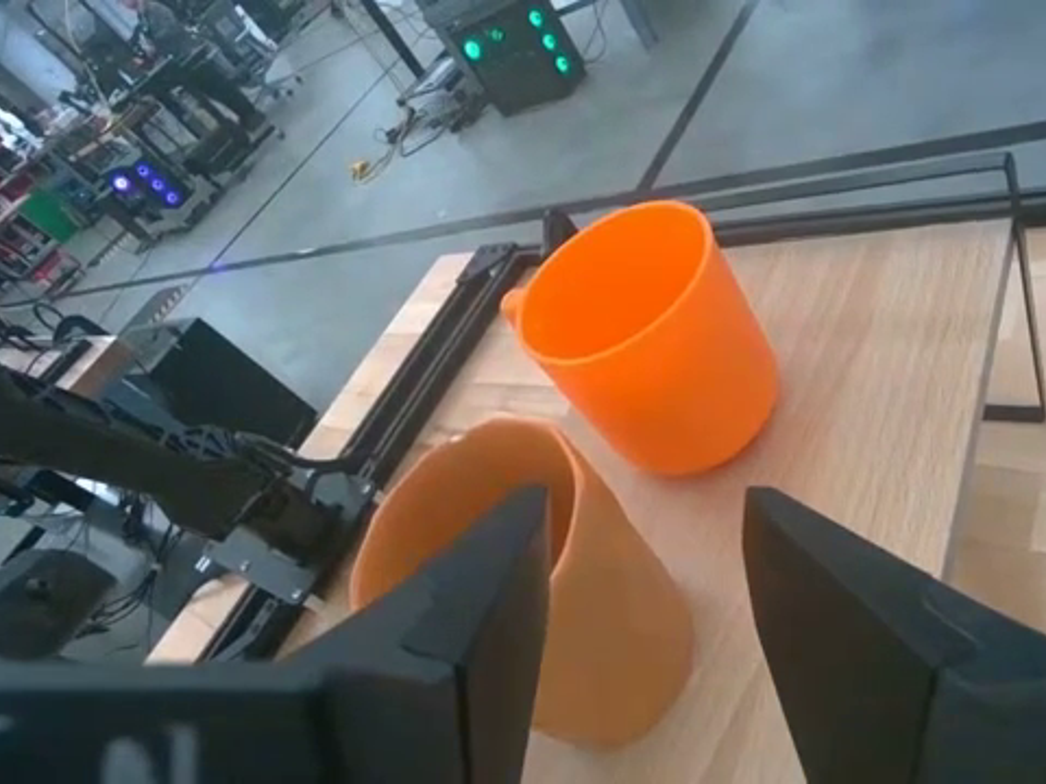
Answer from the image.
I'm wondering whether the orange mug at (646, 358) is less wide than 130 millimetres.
Yes
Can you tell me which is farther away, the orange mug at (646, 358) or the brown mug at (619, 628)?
The orange mug
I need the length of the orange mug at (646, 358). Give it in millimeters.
118 millimetres
